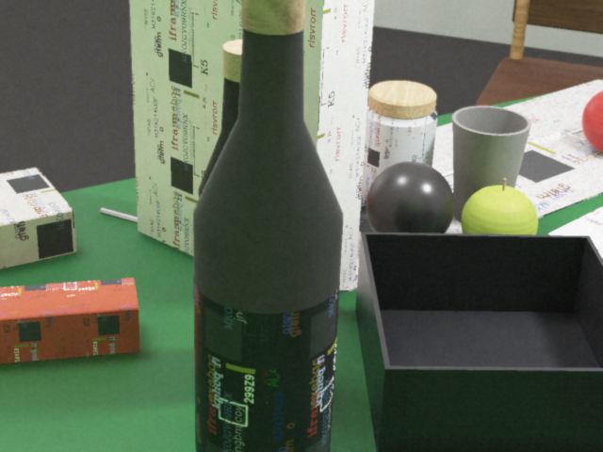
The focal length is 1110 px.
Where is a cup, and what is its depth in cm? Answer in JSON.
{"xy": [485, 150], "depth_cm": 92.0}
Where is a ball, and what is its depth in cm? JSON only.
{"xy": [410, 200], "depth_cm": 87.7}
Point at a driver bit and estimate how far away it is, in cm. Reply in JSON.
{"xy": [119, 215], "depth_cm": 95.7}
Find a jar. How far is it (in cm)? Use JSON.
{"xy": [398, 127], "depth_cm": 93.3}
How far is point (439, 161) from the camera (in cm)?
108.7
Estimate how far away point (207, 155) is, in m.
0.85
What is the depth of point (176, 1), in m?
0.81
